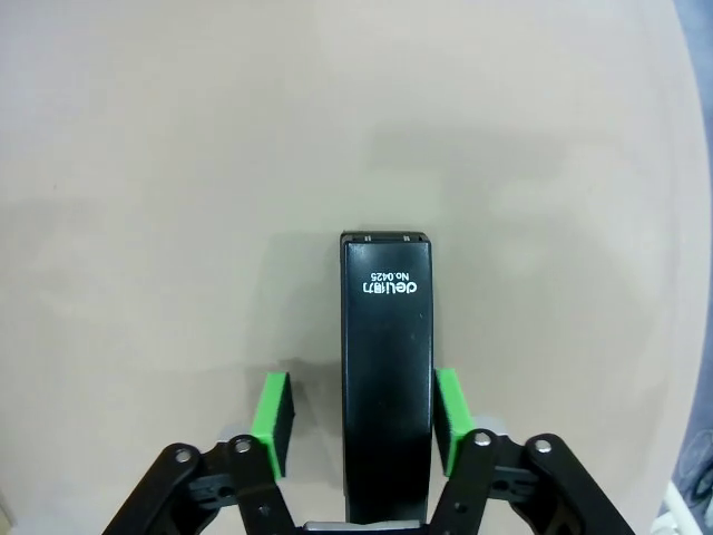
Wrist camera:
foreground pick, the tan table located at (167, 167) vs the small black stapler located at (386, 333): the small black stapler
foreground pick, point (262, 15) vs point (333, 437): point (262, 15)
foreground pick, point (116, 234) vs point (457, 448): point (457, 448)
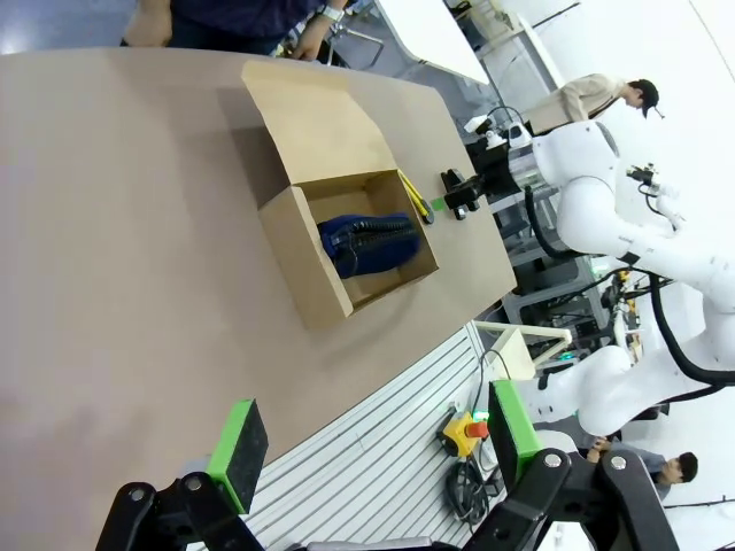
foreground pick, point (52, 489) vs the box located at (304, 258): point (52, 489)
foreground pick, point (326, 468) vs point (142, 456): point (142, 456)
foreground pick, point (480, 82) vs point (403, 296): point (403, 296)
